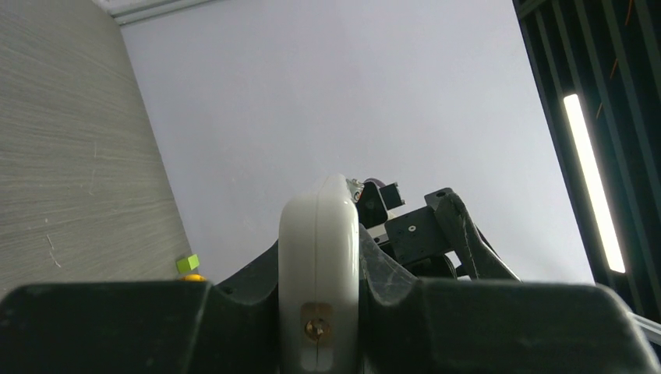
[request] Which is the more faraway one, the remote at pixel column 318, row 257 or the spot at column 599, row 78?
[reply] The spot at column 599, row 78.
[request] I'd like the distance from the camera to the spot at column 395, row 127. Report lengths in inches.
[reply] 31.8 in.
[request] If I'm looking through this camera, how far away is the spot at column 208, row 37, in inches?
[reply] 30.1 in.
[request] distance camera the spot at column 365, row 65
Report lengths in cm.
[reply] 79.7 cm.
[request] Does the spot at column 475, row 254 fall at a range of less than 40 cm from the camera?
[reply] Yep.
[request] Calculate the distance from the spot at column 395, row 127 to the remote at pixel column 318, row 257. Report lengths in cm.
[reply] 77.3 cm.
